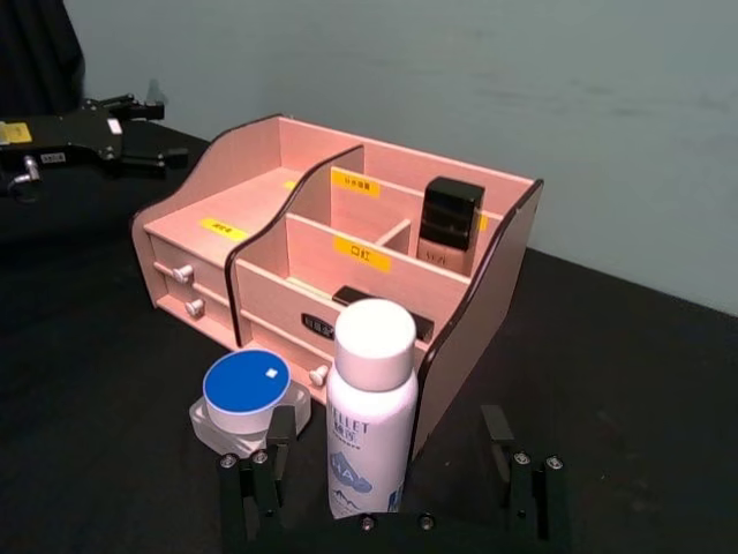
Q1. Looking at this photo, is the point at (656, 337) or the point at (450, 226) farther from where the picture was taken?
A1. the point at (656, 337)

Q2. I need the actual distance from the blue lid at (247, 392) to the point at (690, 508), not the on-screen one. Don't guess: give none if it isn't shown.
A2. 284 mm

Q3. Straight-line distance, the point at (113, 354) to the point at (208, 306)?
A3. 83 mm

